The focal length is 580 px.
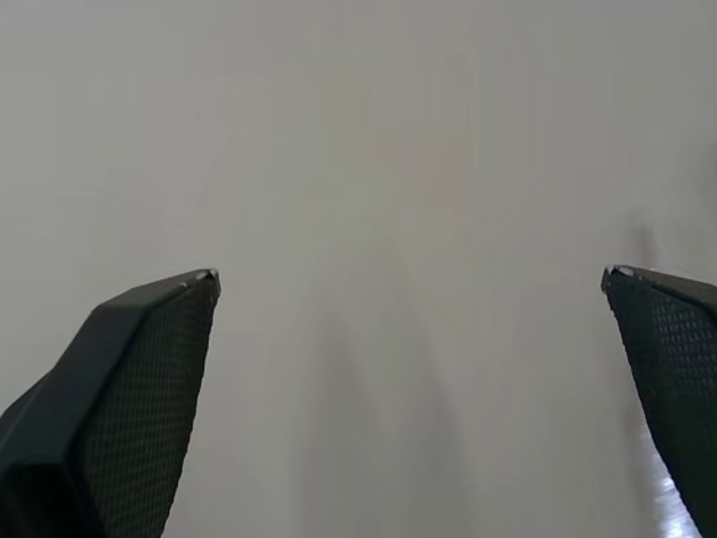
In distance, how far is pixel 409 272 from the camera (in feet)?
0.56

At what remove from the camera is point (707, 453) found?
7.3cm

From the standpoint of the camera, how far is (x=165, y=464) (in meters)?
0.08

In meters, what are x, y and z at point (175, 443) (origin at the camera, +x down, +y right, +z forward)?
(0.025, -0.026, 0.083)

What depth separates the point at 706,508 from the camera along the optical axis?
0.07 metres

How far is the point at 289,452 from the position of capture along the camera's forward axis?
0.15 metres

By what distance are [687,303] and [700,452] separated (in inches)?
0.76

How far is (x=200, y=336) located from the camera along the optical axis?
0.10 metres

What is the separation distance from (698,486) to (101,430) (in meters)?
0.07

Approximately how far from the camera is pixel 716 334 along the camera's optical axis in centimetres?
7.0

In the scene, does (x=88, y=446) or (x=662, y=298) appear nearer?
(x=88, y=446)

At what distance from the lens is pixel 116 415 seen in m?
0.06

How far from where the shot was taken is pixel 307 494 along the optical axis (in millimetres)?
143

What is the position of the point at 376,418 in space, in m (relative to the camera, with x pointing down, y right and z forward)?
(0.040, 0.004, 0.154)

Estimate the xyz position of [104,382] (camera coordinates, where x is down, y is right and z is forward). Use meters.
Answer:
(0.012, -0.028, 0.063)

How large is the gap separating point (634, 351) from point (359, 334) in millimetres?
84

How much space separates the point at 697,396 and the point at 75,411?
7.5 centimetres

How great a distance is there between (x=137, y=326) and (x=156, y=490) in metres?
0.02

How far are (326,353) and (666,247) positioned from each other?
0.343 feet
